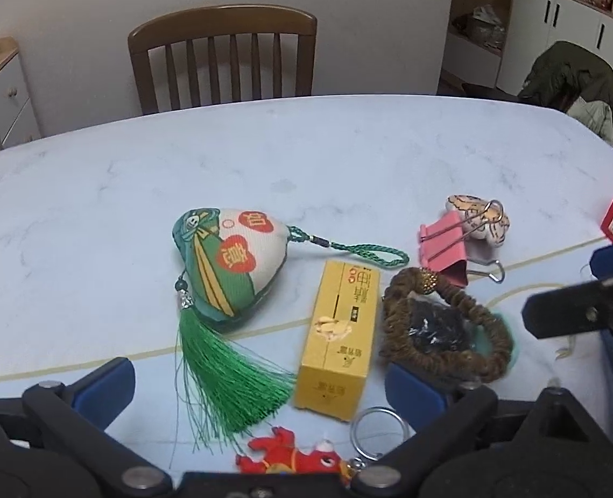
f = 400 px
Determine the distance from the table seen at [56, 203] to the spot at pixel [309, 69]. Give it in centimeters. Return JSON. Answer: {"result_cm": 79.6}
How far does the spot at pixel [527, 189] lie from the point of view of this shot? Give it in centimeters. Return JSON. Answer: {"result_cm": 35.7}
Relative to the camera, is the table seen at [56, 203] farther off than the spot at pixel [191, 447]? Return JSON. Answer: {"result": true}
how far apart the spot at pixel [527, 189] and the spot at pixel [256, 201]
Give it in centimeters. Return JSON. Answer: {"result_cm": 26.8}
Estimate how far from the lens the spot at pixel [309, 69] is. Give it in centimeters. Return JSON. Answer: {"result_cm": 93.8}
what is distance of the spot at pixel [256, 201] to the camera
Give it in centimeters. Return JSON. Answer: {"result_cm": 30.5}
Check whether the spot at pixel [599, 155] lies at a greater depth than the spot at pixel [366, 459]. Return JSON. Answer: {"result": true}
So how far away from us is the spot at pixel [87, 452] in this picture? Give it in centimeters. Return JSON. Answer: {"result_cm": 6.0}
